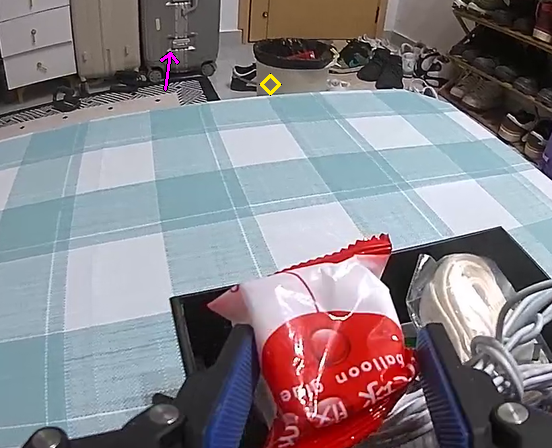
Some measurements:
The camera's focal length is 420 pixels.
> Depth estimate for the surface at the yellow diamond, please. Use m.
1.191 m
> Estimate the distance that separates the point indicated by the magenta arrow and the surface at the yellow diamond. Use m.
0.716 m
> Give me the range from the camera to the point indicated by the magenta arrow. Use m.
1.651 m
